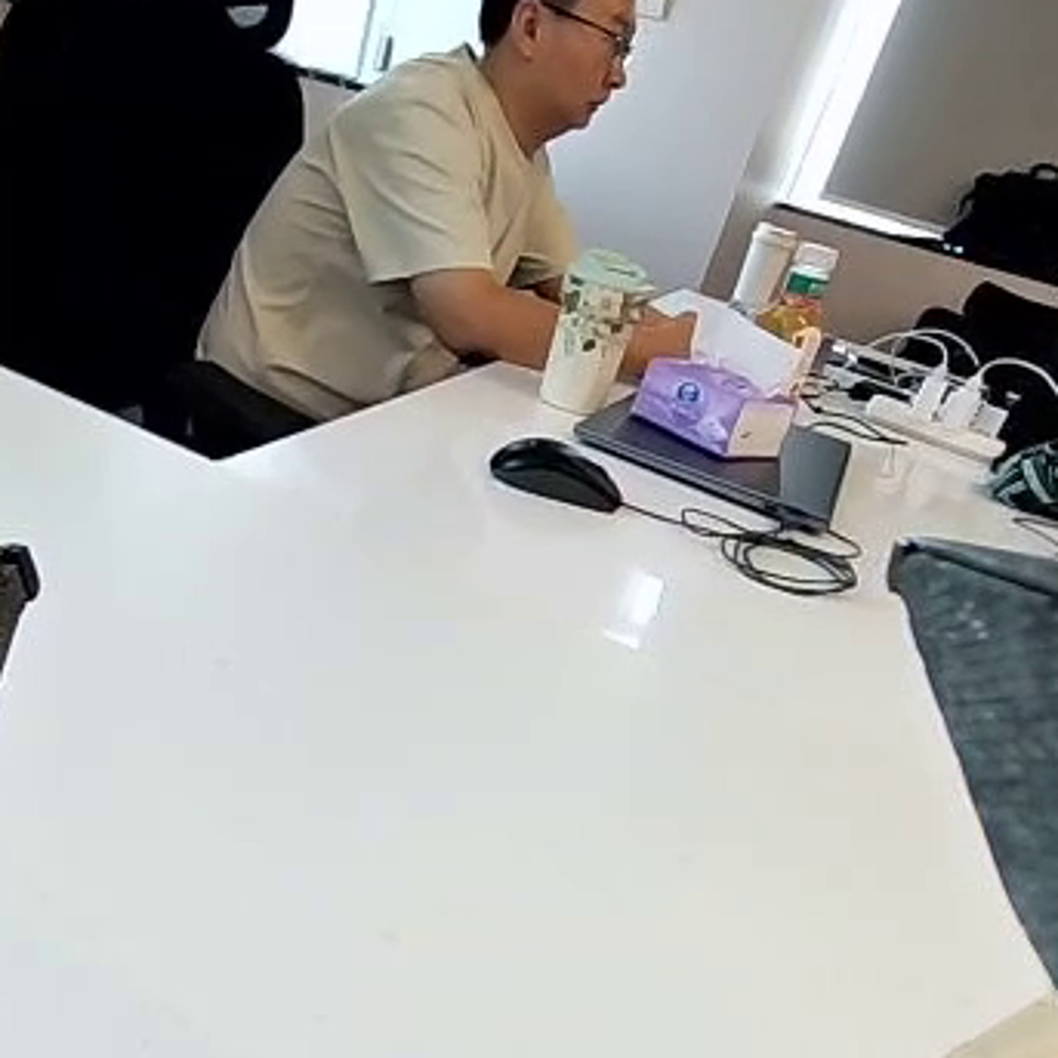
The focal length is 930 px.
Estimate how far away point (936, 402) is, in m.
1.223
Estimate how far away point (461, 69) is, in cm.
113.3
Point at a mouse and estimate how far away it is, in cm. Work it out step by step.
Location: (541, 464)
Edges: (499, 454), (618, 488)
Size in pixels = √((618 - 499)² + (488 - 454)²) = 124 px
Actual size ≈ 9.4 cm
Distance = focal length × actual size / size in pixels = 930 × 9.4 / 124 = 70.5 cm
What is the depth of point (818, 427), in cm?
111.2
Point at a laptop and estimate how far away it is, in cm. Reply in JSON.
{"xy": [794, 485], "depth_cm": 84.7}
